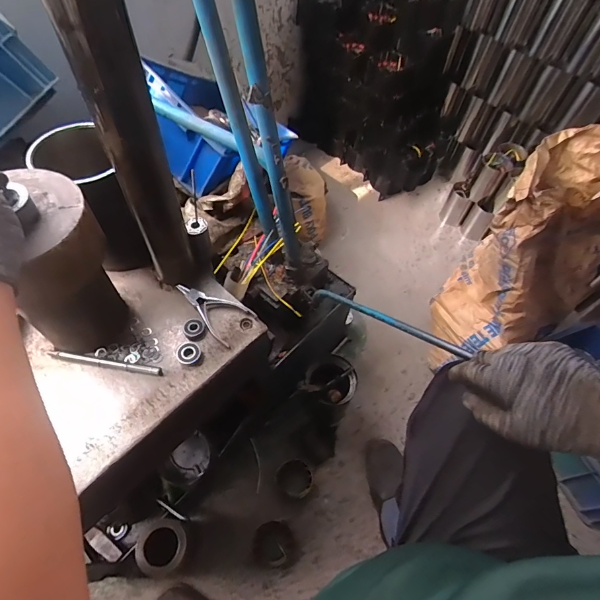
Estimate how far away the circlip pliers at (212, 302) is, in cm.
59.6
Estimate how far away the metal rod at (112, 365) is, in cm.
53.4
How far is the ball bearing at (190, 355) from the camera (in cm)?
55.2
